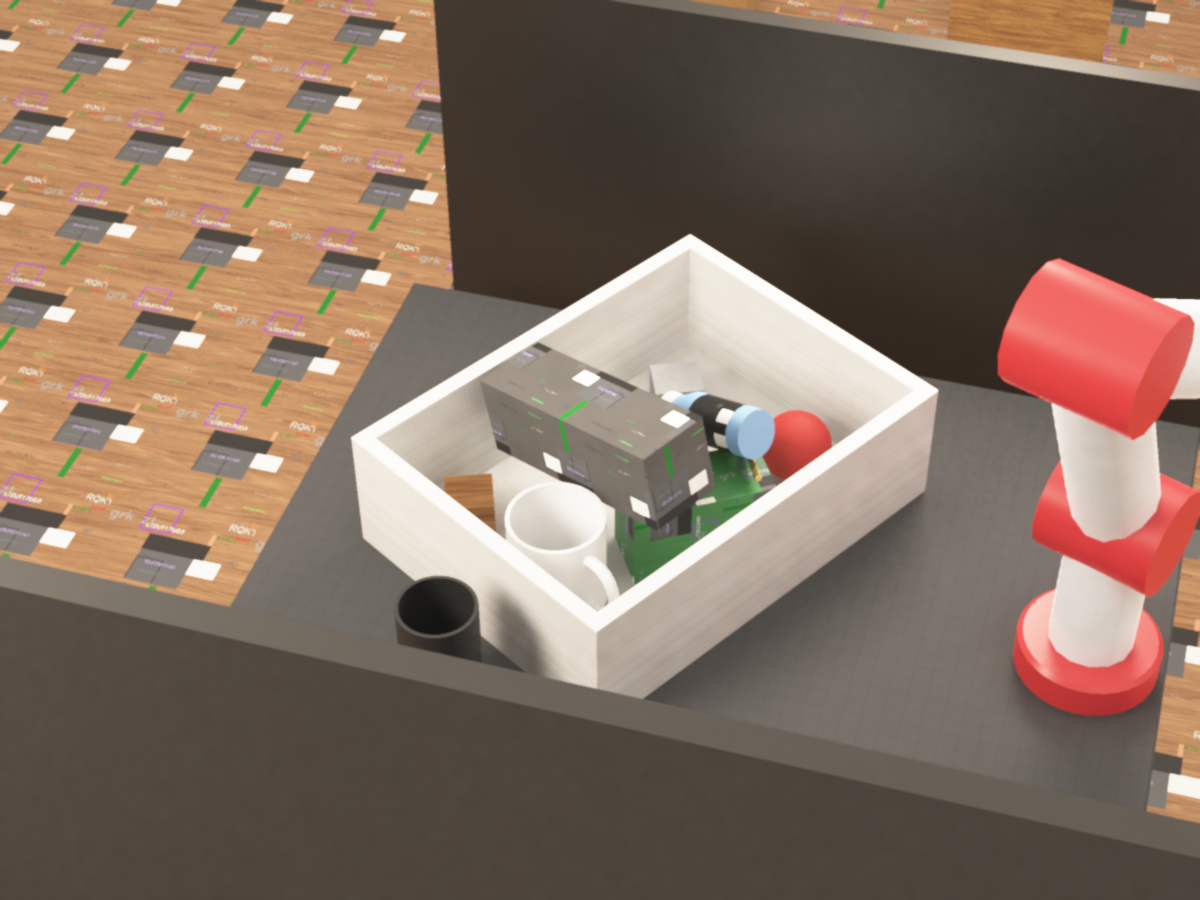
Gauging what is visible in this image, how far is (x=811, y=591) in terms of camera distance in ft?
6.074

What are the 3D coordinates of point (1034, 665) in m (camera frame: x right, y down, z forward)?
(0.349, 0.173, 1.747)

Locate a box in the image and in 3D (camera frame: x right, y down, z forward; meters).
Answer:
(599, 434), at (0.000, -0.013, 1.758)

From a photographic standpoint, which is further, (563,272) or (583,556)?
(563,272)

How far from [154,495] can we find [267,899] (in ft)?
5.882

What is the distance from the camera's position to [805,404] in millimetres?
1987

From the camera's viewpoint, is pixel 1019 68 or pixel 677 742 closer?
pixel 677 742

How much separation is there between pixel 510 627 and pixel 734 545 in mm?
195

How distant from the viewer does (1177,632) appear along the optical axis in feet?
9.162

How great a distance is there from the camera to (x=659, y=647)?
1742 mm

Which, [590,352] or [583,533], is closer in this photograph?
[583,533]

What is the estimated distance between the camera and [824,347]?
1.924 meters

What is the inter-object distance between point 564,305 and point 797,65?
41.3 cm

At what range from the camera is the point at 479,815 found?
114.0cm

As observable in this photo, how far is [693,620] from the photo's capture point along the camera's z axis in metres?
1.759

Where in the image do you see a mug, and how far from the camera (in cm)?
(562,529), 184.6 cm

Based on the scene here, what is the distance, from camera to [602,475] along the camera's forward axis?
178.2 centimetres

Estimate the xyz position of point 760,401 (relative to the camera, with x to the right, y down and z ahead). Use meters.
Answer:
(0.149, -0.045, 2.023)

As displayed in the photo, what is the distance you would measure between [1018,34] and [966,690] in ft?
5.209
